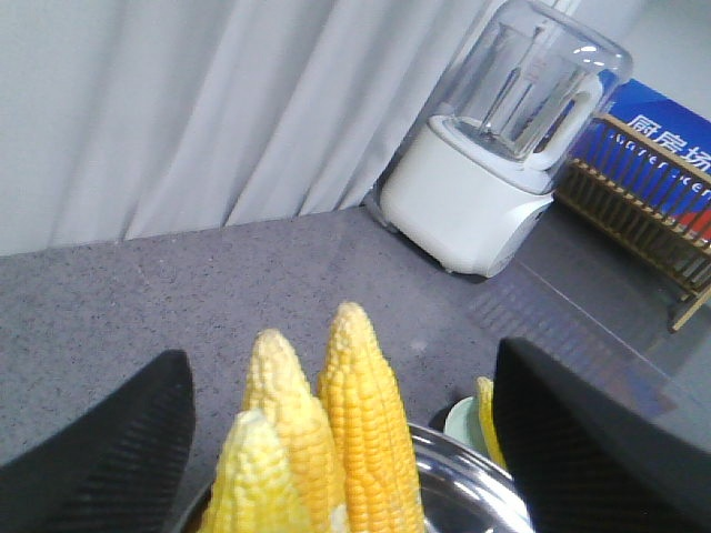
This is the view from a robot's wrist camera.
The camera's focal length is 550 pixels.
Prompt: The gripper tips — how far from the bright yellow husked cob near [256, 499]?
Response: 2.7 inches

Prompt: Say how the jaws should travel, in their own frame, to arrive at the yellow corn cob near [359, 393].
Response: right 0.4 inches; down 3.1 inches; forward 3.9 inches

